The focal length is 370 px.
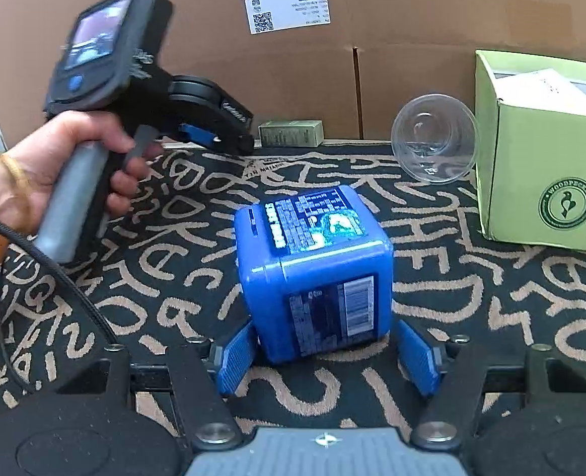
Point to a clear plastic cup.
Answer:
(434, 138)

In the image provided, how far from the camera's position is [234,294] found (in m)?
0.20

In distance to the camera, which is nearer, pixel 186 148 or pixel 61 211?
pixel 61 211

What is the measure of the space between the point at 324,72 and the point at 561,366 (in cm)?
33.0

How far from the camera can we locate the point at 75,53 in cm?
20.0

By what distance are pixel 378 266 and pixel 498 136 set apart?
4.40 inches

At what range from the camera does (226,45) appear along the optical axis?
345 mm

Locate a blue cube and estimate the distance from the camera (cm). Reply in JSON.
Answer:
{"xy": [315, 280], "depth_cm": 11.5}

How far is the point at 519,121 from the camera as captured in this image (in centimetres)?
15.7

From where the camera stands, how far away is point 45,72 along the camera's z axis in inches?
16.85

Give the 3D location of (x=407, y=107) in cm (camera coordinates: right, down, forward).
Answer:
(9.9, -11.5, 30.7)

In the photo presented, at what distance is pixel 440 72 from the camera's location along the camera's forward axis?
0.994 ft

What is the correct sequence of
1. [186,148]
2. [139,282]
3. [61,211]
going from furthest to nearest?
[186,148]
[139,282]
[61,211]

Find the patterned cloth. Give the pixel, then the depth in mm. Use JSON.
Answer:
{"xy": [557, 310], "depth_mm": 154}

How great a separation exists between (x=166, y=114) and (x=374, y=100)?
19.8 cm

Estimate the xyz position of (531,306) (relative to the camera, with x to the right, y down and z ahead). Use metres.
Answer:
(0.120, 0.035, 0.161)

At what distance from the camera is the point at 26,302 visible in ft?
0.71

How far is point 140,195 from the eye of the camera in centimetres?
32.1

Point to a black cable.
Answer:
[58, 271]

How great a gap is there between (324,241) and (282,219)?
2.1cm

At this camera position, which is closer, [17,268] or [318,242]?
[318,242]
